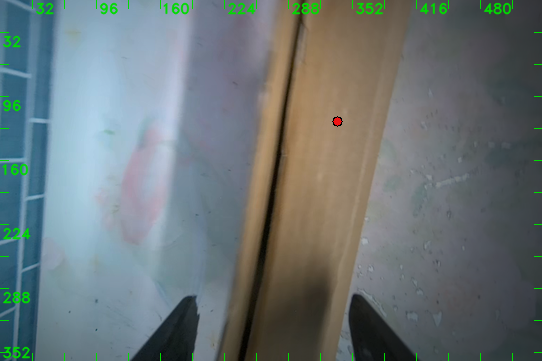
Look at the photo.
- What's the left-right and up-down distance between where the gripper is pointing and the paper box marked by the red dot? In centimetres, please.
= right: 3.2, then up: 5.7
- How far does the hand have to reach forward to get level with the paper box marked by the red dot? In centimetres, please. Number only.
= 4.4
